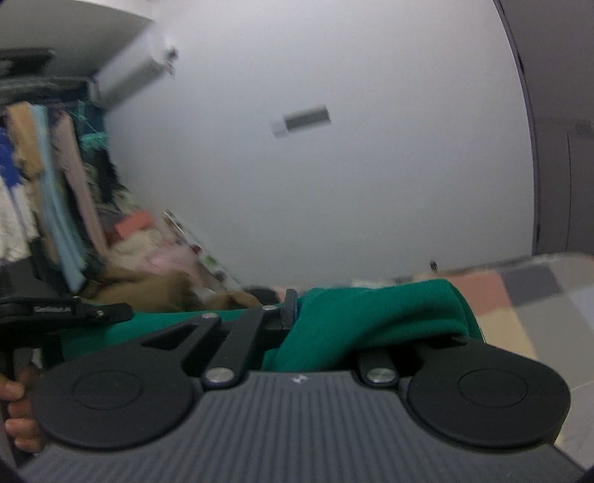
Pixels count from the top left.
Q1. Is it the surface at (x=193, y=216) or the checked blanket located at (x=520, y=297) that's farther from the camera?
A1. That would be the surface at (x=193, y=216).

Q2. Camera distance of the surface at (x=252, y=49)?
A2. About 1.45 m from the camera.

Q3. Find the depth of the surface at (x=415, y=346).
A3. Estimated at 0.07 m.

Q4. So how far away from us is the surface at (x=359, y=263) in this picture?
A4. Depth: 1.76 m.

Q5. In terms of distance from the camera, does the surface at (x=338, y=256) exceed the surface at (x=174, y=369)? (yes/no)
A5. yes

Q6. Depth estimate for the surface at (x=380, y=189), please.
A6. I'd estimate 1.58 m.

